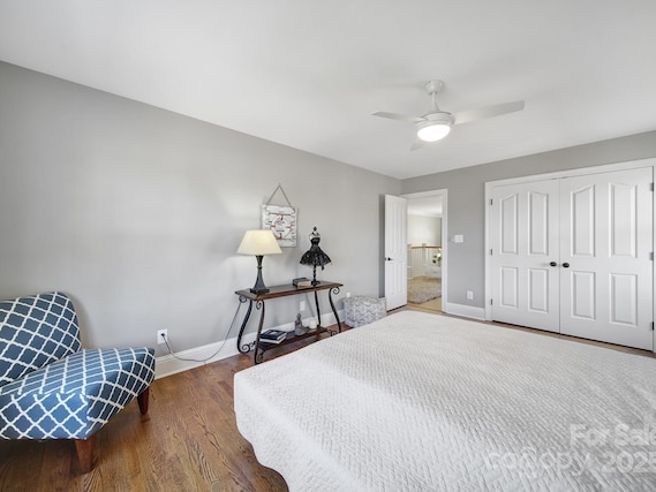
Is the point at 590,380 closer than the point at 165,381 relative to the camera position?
Yes

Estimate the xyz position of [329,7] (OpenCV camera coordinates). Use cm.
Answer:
(0, -121, 133)

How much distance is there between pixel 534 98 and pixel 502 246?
2.15 metres

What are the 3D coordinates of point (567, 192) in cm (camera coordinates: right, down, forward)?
(293, -65, 331)

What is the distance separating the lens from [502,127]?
8.92 feet

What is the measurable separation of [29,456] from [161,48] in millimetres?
2455

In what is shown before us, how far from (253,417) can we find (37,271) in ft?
6.14

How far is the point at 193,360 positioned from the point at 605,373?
9.30 feet

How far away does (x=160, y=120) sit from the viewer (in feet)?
7.37

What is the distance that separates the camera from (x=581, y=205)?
3234mm

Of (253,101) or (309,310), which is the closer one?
(253,101)

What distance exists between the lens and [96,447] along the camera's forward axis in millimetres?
1469

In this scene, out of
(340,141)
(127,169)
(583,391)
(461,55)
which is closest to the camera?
(583,391)

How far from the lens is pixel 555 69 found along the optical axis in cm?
182

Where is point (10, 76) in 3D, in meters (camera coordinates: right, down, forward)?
(-2.11, -1.13, 1.67)

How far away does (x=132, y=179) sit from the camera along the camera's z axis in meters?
2.10

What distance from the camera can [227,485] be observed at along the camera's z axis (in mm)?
1256

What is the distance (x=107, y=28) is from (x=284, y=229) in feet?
6.82

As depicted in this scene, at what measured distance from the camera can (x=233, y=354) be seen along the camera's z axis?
2680 millimetres

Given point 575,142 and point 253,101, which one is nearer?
point 253,101

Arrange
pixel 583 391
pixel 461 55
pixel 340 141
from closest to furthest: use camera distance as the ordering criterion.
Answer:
pixel 583 391, pixel 461 55, pixel 340 141

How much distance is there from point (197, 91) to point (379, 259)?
3.39 meters

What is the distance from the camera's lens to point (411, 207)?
26.4 feet
